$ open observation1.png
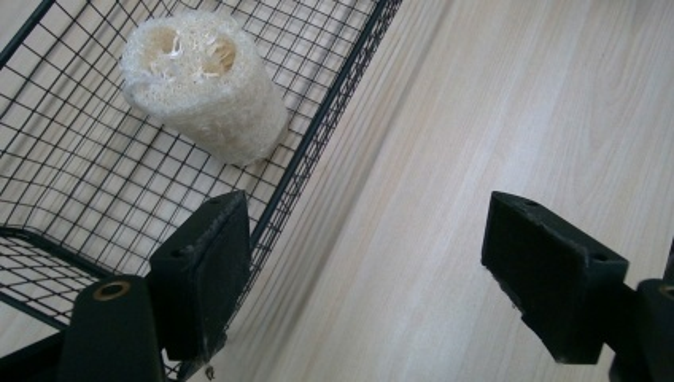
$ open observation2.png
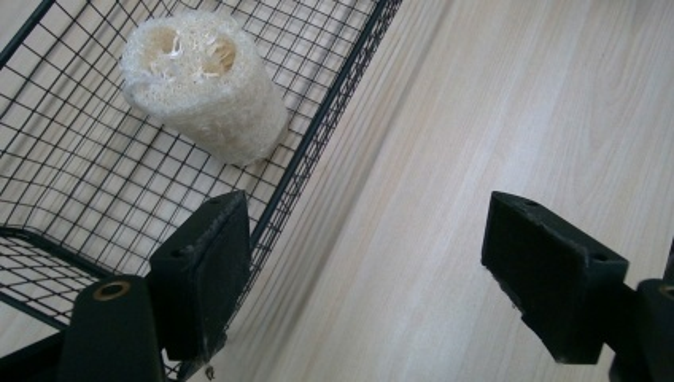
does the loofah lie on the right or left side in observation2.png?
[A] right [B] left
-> B
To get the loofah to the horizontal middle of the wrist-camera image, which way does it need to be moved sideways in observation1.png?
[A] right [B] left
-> A
